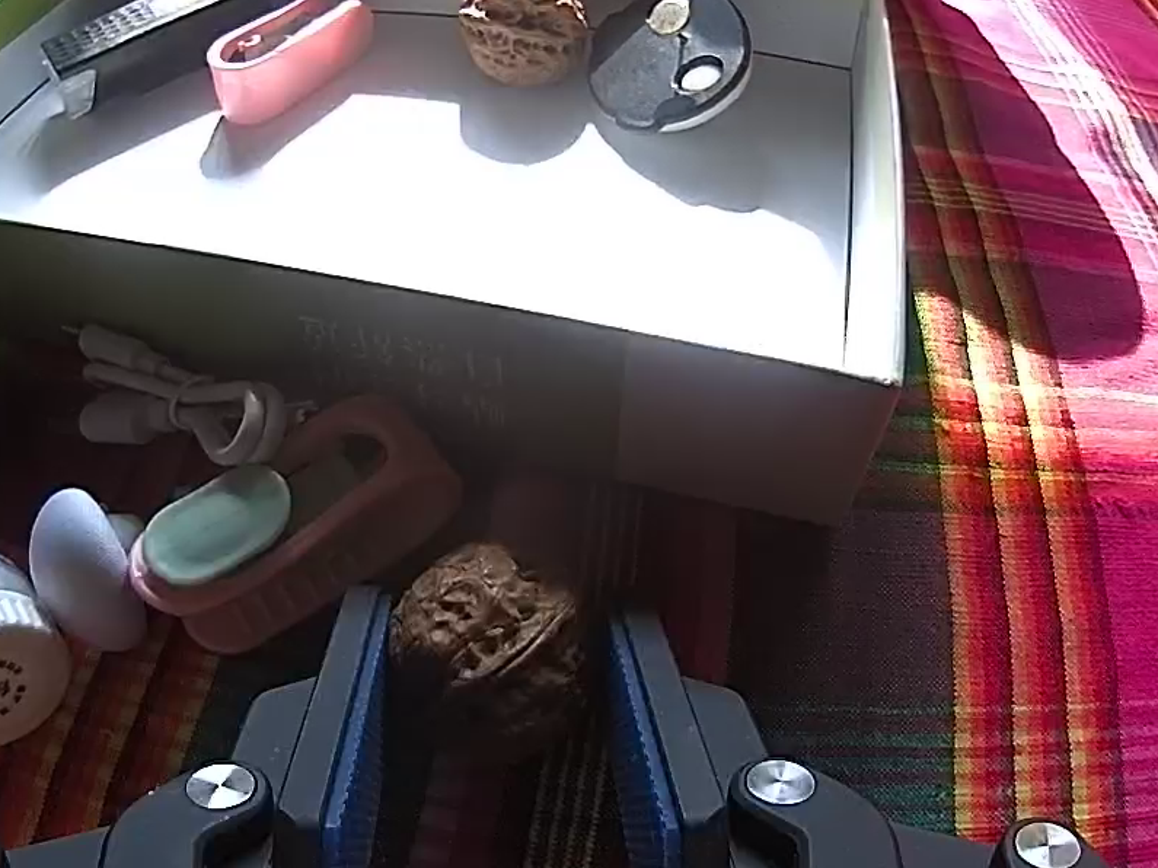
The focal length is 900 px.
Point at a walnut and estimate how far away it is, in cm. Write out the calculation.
Position in the image: (490, 637)
Endpoints: (404, 596), (579, 712)
Span in pixels = √((579 - 404)² + (712 - 596)²) = 210 px
Physical span ≈ 2.7 cm
Depth = focal length × physical span / span in pixels = 900 × 2.7 / 210 = 11.6 cm
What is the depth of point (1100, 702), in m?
0.11
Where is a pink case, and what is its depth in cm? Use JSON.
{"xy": [278, 58], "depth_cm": 20.9}
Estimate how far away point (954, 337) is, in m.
0.16
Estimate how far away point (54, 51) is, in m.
0.21
